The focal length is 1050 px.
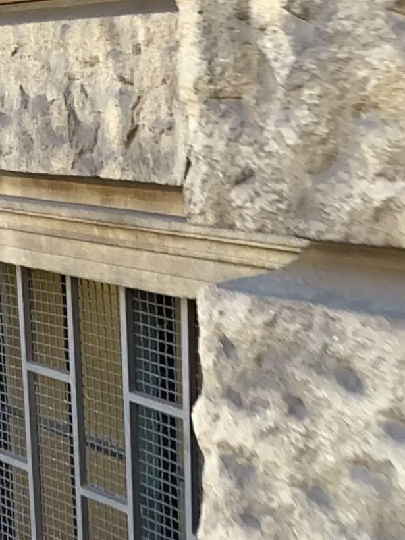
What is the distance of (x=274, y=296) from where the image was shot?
1.01 metres

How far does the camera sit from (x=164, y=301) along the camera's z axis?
6.66ft

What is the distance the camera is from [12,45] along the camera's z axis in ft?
6.10

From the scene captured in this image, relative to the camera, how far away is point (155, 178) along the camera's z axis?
1.63m

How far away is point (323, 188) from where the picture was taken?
95 cm

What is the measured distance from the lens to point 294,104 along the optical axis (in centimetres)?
96

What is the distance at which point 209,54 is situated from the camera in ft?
3.32

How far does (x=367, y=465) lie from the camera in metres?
0.94

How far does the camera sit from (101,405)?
2154 millimetres
